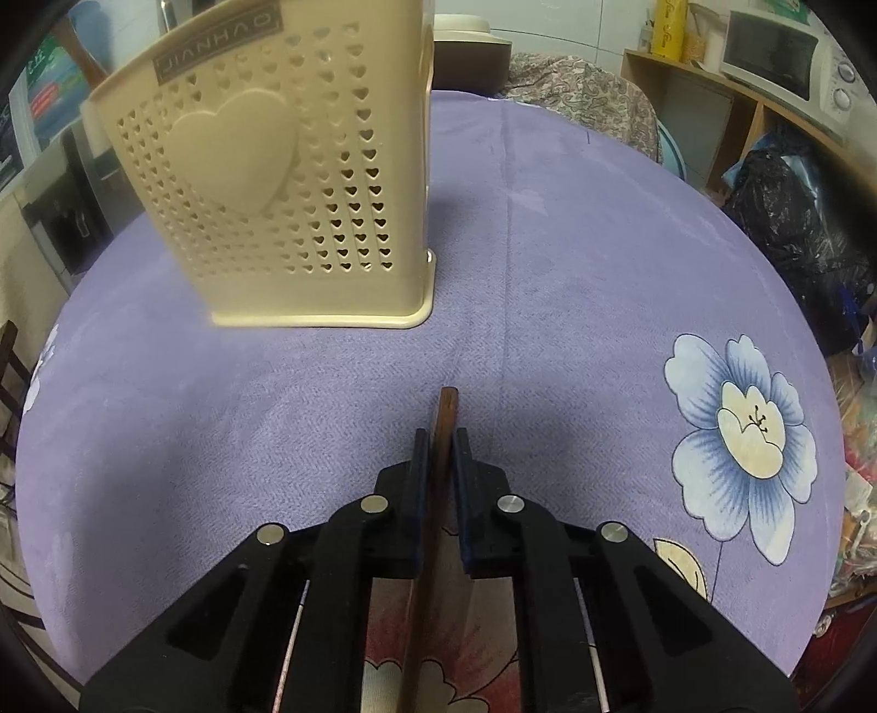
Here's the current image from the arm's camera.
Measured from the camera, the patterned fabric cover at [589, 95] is 47 cm away.
